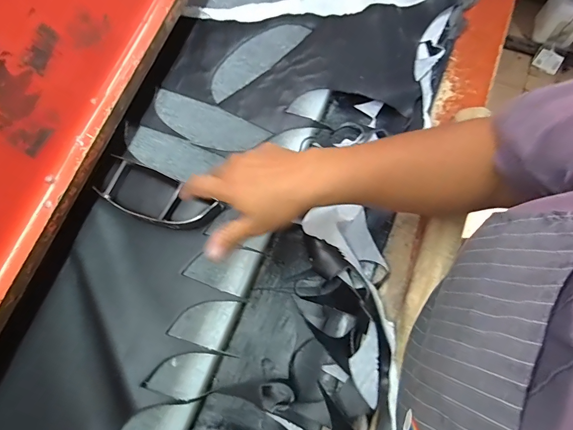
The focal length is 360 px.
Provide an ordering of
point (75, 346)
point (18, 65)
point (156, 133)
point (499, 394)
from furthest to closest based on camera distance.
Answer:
point (156, 133)
point (75, 346)
point (18, 65)
point (499, 394)

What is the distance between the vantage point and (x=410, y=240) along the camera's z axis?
1.531ft

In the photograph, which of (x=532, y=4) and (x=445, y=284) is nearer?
(x=445, y=284)

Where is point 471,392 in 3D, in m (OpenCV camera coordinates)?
(0.108, 0.104, 0.209)

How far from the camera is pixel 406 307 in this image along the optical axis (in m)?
0.421

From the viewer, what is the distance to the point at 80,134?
1.393 ft

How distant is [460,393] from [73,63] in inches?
18.44

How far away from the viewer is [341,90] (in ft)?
1.692

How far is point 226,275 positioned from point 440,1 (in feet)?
1.701

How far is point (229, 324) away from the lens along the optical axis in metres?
0.428

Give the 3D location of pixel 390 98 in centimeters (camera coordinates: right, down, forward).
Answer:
(15.0, -16.8, 51.6)

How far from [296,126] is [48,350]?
423 mm

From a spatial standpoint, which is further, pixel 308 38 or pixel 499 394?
pixel 308 38

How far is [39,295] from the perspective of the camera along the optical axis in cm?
43.7

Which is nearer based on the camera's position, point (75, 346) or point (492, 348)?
point (492, 348)

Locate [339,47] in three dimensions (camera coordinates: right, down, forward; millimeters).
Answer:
(78, -248, 528)

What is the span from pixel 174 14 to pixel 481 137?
42.0cm

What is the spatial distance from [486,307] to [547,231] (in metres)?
0.059

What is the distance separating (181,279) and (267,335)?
0.429 ft

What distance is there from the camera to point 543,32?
1.649 meters

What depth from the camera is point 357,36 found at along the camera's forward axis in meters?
0.535

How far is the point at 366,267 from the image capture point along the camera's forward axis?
0.457m

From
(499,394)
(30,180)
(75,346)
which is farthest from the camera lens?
(75,346)
